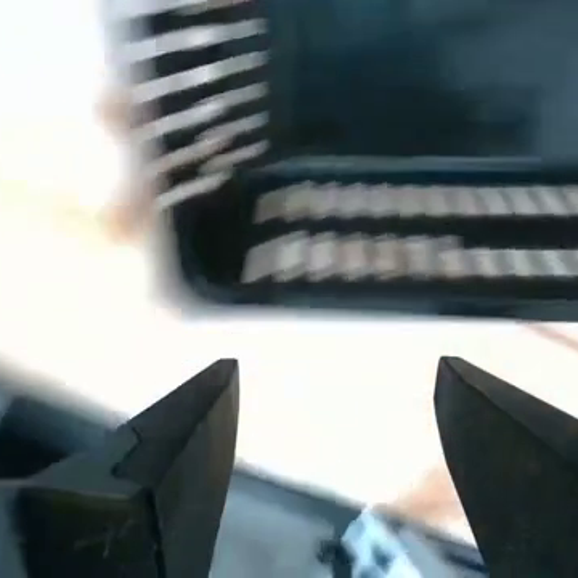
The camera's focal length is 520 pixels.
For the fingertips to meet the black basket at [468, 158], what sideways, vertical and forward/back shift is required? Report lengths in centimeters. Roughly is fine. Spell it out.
right by four centimetres, then up by four centimetres, then forward by six centimetres
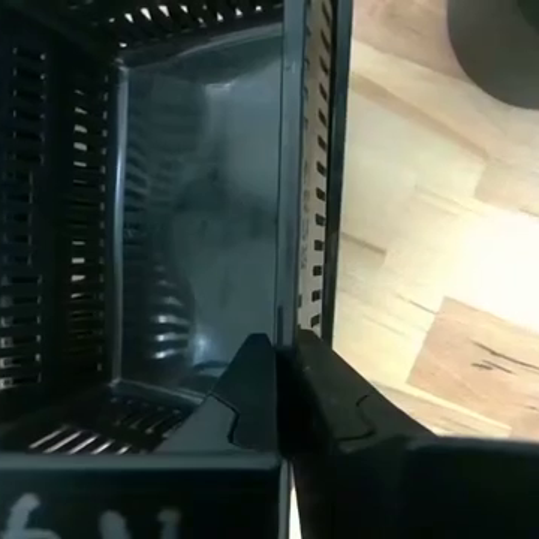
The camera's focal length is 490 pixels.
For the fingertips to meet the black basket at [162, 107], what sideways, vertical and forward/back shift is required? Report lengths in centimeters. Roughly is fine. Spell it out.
left by three centimetres, then up by five centimetres, then forward by twelve centimetres
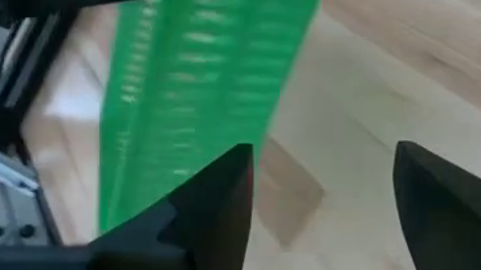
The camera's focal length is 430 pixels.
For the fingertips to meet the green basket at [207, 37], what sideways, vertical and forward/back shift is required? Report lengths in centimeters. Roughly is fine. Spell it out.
left by four centimetres, then up by two centimetres, then forward by four centimetres
